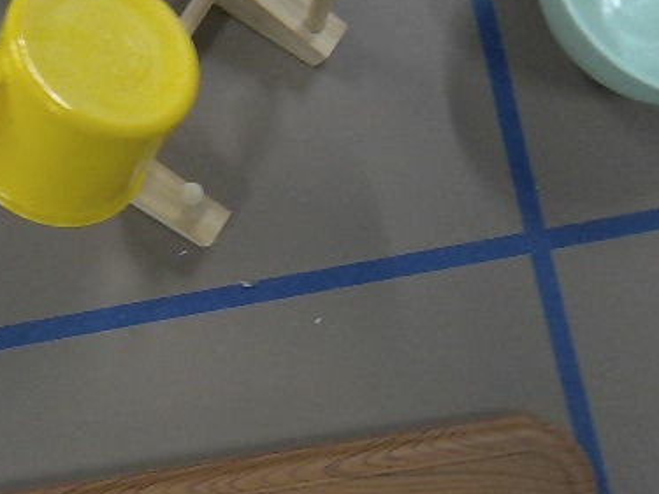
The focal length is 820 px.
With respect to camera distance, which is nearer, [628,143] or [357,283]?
[357,283]

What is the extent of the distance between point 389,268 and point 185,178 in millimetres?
101

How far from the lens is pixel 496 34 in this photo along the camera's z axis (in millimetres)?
397

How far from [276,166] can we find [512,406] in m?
0.15

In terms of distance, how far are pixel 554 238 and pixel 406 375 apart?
0.308 feet

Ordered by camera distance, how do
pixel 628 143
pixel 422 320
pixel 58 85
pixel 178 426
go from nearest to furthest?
1. pixel 58 85
2. pixel 178 426
3. pixel 422 320
4. pixel 628 143

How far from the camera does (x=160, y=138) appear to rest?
0.891 feet

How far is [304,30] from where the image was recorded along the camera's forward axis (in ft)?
1.19

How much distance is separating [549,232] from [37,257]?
23.3 cm

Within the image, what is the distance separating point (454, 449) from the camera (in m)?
0.35

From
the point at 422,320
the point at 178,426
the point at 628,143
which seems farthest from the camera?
the point at 628,143

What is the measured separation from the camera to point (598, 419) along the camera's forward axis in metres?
0.38

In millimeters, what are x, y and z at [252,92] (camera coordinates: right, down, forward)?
(-36, -71, 377)

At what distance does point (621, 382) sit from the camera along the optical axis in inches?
15.18

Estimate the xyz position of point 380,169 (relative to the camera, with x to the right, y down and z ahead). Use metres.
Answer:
(0.023, -0.035, 0.381)

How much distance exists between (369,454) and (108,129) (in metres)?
0.18

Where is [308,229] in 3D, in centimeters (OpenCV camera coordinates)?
(-1.0, -0.8, 37.3)

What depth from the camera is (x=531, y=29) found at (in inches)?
15.74

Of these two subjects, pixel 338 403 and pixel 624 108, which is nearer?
pixel 338 403

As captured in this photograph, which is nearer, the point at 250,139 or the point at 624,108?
the point at 250,139

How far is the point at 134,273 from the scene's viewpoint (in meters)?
0.36

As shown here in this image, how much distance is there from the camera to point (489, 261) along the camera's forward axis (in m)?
0.38

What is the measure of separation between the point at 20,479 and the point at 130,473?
1.88 inches
